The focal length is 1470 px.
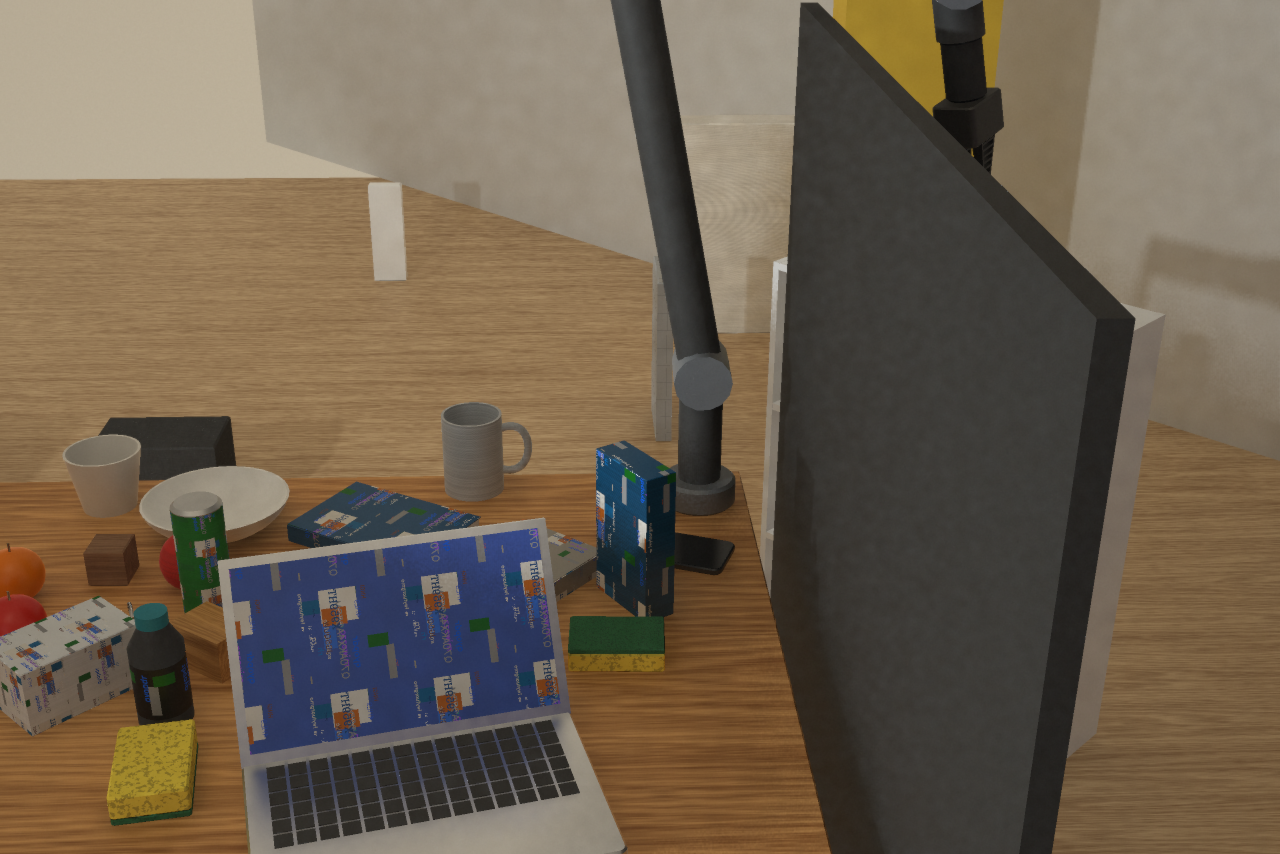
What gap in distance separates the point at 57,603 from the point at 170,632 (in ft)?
0.993

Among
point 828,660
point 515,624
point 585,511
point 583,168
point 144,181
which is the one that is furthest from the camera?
point 144,181

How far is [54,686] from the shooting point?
4.550ft

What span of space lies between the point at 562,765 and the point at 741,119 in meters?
3.141

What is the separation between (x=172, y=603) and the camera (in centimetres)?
160.2

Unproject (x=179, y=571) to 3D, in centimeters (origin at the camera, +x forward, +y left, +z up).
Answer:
(154.9, 48.5, -15.2)

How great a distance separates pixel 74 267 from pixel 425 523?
369.2 cm

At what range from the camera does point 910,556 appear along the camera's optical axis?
3.814 ft

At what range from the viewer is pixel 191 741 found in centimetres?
133.2

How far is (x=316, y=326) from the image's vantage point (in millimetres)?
4470

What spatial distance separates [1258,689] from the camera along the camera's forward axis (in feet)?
9.077

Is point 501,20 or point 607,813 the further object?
point 501,20

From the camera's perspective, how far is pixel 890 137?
121.4cm

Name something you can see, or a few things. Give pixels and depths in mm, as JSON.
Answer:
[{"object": "box", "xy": [635, 529], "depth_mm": 1539}, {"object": "block", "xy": [111, 559], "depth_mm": 1620}]

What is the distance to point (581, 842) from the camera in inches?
48.76

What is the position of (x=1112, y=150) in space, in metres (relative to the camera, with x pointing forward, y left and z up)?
(3.733, -1.198, 0.701)

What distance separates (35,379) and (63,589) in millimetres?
2683

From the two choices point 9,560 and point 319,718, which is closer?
point 319,718
